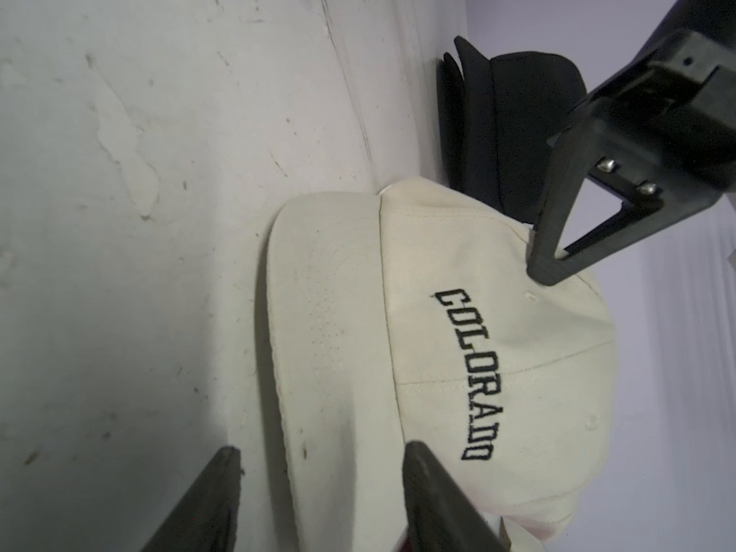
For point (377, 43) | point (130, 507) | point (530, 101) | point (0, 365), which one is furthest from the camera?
point (530, 101)

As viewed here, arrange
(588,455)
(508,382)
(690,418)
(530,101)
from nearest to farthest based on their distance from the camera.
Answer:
(508,382) → (588,455) → (530,101) → (690,418)

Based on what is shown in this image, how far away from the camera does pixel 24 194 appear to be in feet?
0.208

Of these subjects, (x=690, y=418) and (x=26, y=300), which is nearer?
(x=26, y=300)

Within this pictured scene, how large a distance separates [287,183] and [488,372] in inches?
5.10

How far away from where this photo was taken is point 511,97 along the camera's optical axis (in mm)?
401

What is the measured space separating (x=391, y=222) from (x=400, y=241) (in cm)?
1.1

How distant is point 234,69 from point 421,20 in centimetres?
30.6

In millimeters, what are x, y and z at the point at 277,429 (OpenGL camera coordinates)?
(-37, -58, -131)

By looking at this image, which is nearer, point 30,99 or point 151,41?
point 30,99

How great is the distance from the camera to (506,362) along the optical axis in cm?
17.9

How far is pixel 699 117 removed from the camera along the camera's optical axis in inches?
6.05

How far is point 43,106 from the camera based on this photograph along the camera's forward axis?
0.219ft

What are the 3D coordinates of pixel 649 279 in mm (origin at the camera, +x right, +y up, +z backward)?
(366, -4, -499)

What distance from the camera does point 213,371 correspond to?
10.5 cm

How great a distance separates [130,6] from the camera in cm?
8.6

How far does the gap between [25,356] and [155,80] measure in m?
0.078

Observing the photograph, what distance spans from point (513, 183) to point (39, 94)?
0.433m

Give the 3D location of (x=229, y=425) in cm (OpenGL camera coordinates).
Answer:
(-4.8, -4.8, -10.9)

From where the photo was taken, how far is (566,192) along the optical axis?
7.61 inches

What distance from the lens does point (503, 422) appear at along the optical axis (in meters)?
0.178

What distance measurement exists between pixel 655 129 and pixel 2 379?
9.93 inches
